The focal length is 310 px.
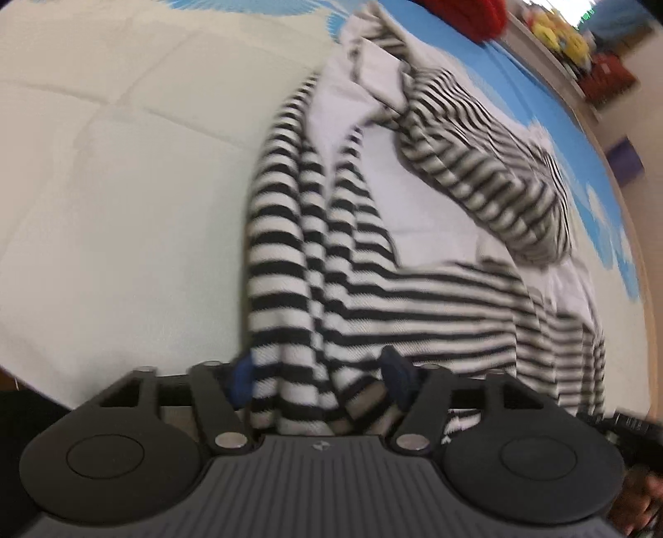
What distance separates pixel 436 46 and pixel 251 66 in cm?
45.3

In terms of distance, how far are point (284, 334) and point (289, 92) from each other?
0.735 ft

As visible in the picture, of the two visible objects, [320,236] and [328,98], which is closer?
[320,236]

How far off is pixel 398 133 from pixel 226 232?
182mm

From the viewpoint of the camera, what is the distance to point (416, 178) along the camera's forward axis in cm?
24.4

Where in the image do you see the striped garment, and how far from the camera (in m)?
(414, 289), 0.194 m

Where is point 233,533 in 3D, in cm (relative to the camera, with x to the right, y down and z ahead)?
(-1.5, 4.1, 3.5)

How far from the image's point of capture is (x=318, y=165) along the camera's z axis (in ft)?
0.627

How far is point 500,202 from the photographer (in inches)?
9.14

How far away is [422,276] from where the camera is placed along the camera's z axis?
0.667ft

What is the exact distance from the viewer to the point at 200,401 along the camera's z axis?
75mm

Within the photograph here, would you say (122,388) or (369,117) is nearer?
(122,388)

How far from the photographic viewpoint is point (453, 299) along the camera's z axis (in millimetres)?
203

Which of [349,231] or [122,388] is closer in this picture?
[122,388]

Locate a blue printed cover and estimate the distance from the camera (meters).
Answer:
[476,66], 0.517 meters

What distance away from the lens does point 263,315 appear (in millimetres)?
142

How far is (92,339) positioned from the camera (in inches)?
5.23

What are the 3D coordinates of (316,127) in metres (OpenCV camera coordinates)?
(-0.006, -0.109, 0.204)

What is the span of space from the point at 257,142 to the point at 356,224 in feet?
0.334
